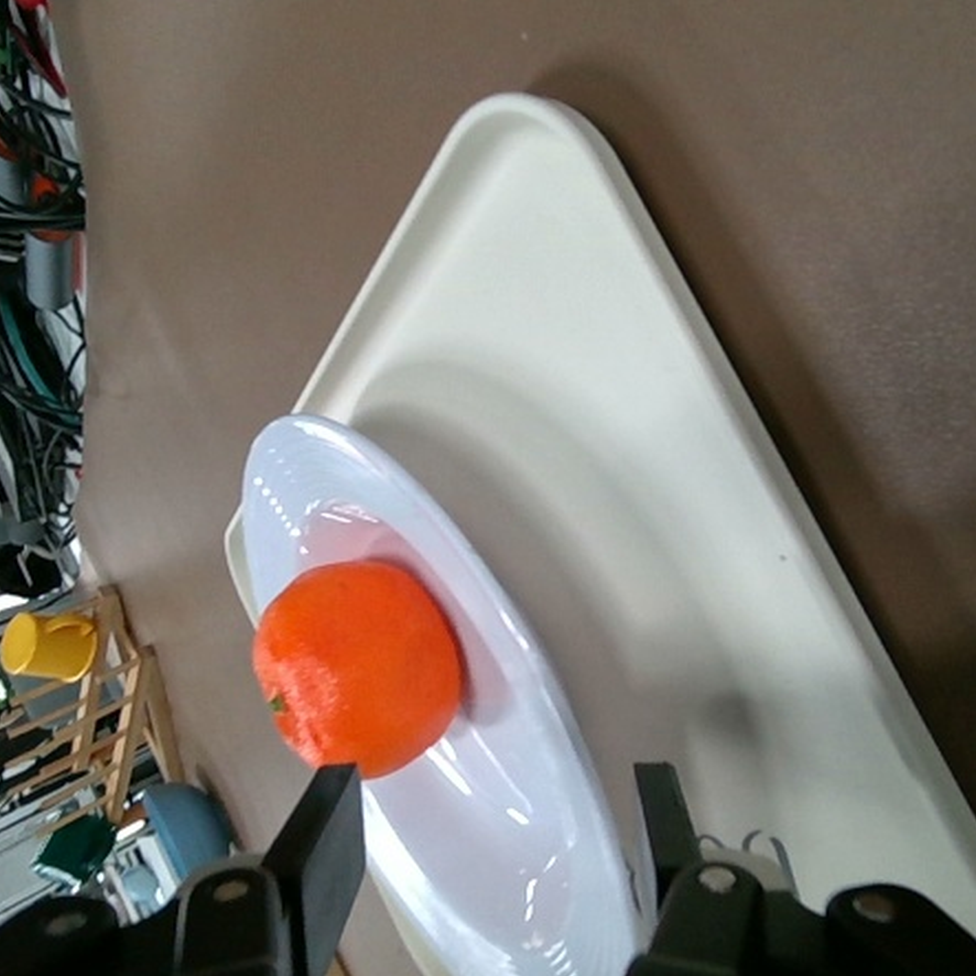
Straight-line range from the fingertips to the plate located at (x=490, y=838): 171 mm.
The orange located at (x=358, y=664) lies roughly 121 mm from the fingertips.
